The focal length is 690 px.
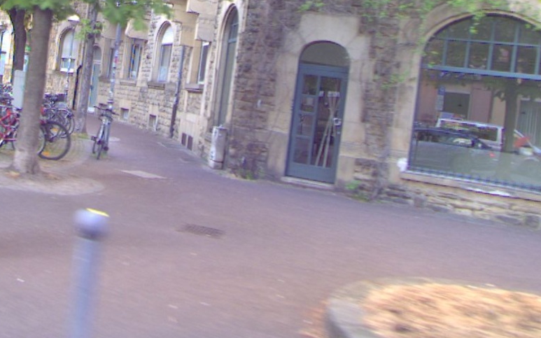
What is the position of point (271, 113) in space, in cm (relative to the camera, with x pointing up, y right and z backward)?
(105, -1, -1381)

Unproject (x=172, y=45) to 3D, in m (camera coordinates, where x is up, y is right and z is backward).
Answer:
(4.03, -3.31, -23.20)

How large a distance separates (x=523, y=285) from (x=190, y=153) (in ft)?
35.0

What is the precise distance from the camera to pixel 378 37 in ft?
43.0

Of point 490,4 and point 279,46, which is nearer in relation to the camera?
point 490,4

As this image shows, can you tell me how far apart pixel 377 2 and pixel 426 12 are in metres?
0.90

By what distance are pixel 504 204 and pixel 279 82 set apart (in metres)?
4.31

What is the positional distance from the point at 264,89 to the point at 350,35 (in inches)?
73.1

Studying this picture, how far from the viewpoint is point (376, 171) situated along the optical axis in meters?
13.3

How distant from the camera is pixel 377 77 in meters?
13.1

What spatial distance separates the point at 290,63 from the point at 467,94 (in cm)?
592

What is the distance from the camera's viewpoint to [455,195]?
514 inches

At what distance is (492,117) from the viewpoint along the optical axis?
17.7 meters

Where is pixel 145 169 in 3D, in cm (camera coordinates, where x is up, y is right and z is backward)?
(-1, -237, -1305)

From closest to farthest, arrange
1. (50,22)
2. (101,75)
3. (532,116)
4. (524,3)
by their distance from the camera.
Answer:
(50,22) < (524,3) < (532,116) < (101,75)

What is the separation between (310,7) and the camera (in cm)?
1272

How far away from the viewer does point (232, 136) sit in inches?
542

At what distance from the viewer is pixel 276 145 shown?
1378 centimetres

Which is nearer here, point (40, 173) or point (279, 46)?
point (40, 173)

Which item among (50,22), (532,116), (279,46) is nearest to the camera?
(50,22)

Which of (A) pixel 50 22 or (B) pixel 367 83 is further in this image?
(B) pixel 367 83

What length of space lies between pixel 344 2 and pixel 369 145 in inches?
103

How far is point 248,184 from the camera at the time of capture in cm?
1306
